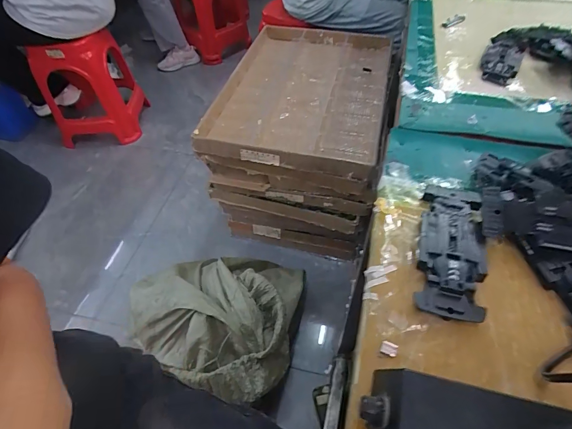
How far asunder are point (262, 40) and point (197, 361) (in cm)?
101.9

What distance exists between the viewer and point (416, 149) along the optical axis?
362 mm

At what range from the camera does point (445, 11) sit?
56.2 centimetres

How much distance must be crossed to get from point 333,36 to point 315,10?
18.4 cm

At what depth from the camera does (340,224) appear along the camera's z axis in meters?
0.966

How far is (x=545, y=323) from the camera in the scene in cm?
24.1

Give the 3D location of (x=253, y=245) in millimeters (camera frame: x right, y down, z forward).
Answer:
(-117, 112, 1249)

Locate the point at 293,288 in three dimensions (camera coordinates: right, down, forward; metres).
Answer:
(0.018, 0.193, 0.892)

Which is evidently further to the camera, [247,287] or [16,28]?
[16,28]

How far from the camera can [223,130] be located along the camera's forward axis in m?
0.941

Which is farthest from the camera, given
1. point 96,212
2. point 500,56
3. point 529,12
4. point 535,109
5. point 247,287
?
point 96,212

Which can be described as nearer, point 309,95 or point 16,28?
point 309,95

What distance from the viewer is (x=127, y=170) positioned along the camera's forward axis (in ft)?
4.909

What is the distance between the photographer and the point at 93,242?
4.273ft

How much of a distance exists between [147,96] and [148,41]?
0.536 meters

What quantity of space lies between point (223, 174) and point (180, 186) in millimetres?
522

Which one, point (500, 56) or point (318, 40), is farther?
point (318, 40)

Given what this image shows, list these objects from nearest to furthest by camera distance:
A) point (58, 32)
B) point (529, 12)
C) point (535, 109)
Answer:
point (535, 109) → point (529, 12) → point (58, 32)

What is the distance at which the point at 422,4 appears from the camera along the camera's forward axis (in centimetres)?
58.6

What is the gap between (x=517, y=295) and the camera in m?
0.254

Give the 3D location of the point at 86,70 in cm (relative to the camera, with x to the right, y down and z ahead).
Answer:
(-77.8, -56.3, 134.0)

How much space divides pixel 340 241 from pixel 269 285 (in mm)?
436

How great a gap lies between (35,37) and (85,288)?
0.903m
